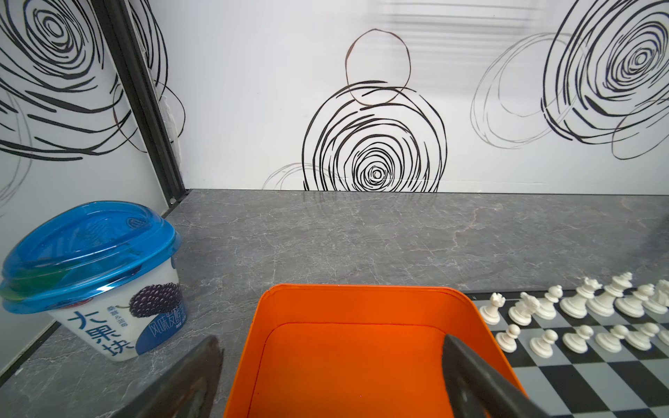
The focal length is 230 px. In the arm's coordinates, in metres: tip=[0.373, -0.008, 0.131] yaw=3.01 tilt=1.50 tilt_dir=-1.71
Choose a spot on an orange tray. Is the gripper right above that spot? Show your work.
Orange tray: pixel (361, 300)
Going straight down, the gripper lands: below the image
Error right in the image ≈ 0.031 m
Error up in the image ≈ 0.094 m
Image right, in the arm's axes = (cos(yaw), sin(yaw)) = (cos(3.01), sin(3.01)) = (-0.991, 0.131)
Image up, in the arm's axes = (-sin(yaw), cos(yaw)) = (-0.131, -0.991)
Move = error right × image right + error up × image up = 0.031 × (-0.991, 0.131) + 0.094 × (-0.131, -0.991) = (-0.043, -0.089) m
Target = tip + move = (0.373, -0.008) + (-0.043, -0.089) = (0.330, -0.097) m
Distance to move = √((-0.043)² + (-0.089)²) = 0.099 m
Lined up (within 0.02 m)? 0.099 ≥ 0.02, so no
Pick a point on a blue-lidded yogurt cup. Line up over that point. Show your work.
Blue-lidded yogurt cup: pixel (91, 283)
Going straight down, the gripper lands: below the image
Error right in the image ≈ -0.155 m
Error up in the image ≈ 0.055 m
Image right, in the arm's axes = (cos(yaw), sin(yaw)) = (cos(3.01), sin(3.01)) = (-0.991, 0.131)
Image up, in the arm's axes = (-sin(yaw), cos(yaw)) = (-0.131, -0.991)
Move = error right × image right + error up × image up = -0.155 × (-0.991, 0.131) + 0.055 × (-0.131, -0.991) = (0.146, -0.075) m
Target = tip + move = (0.373, -0.008) + (0.146, -0.075) = (0.519, -0.083) m
Distance to move = √(0.146² + (-0.075)²) = 0.164 m
Lined up before moving (within 0.02 m)? 0.164 ≥ 0.02, so no
